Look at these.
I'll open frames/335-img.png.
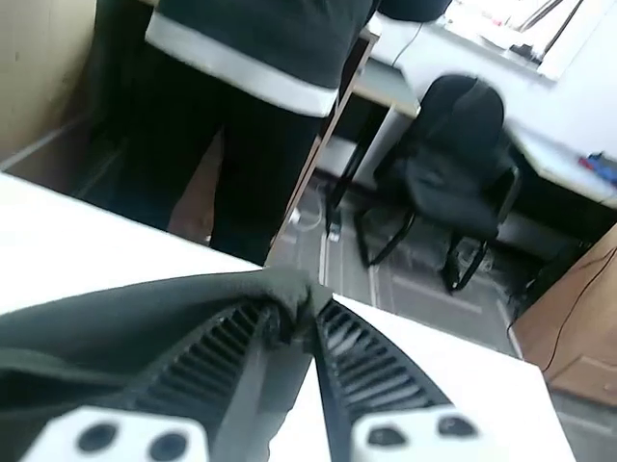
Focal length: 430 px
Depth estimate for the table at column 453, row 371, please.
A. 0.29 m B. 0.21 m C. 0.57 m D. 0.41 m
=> C
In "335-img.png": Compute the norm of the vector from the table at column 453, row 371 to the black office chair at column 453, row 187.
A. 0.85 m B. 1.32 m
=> B
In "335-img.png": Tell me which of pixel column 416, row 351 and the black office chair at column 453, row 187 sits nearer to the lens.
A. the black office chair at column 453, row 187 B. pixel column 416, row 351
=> B
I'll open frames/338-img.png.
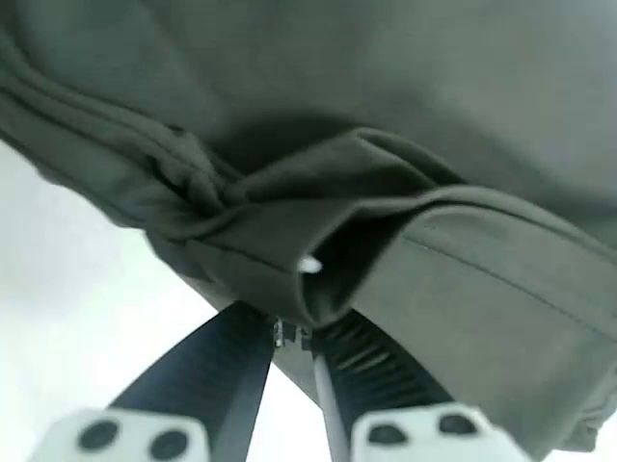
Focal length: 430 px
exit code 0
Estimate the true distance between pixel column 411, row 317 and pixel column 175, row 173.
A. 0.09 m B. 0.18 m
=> A
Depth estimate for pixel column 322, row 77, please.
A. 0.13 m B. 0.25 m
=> A
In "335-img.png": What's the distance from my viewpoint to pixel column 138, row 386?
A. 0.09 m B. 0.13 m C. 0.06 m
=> A
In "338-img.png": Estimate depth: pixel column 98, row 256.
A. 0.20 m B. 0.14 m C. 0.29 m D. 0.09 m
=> B
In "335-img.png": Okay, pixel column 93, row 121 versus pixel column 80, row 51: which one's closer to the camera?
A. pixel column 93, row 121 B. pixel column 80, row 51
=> B
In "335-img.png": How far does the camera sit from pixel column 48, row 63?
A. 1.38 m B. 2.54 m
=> A
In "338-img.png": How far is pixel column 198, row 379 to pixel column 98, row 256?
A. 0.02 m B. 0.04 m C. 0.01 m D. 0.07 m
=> D
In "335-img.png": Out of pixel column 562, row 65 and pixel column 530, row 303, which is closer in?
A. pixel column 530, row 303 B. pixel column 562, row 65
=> B
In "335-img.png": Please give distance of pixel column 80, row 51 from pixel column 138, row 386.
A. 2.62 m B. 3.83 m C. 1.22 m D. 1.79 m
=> D
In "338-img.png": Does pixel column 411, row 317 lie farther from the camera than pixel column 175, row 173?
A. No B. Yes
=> B
